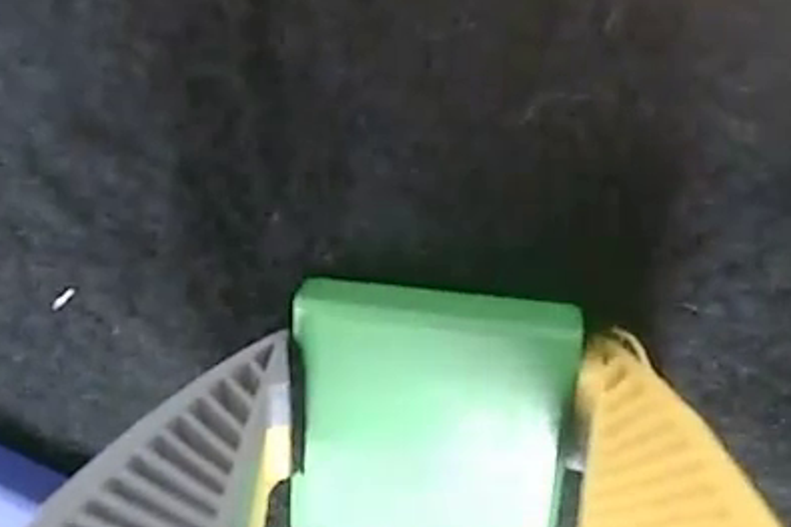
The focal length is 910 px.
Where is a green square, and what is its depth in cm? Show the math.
Position in the image: (435, 435)
Opposite edges: (303, 406), (561, 438)
Apparent size = sqrt((561 - 303)**2 + (438 - 406)**2) = 260 px
True size ~ 3.6 cm
Depth = focal length * true size / apparent size = 910 * 3.6 / 260 = 12.6 cm
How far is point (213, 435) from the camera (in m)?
0.104
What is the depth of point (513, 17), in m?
0.107
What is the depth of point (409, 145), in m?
0.117
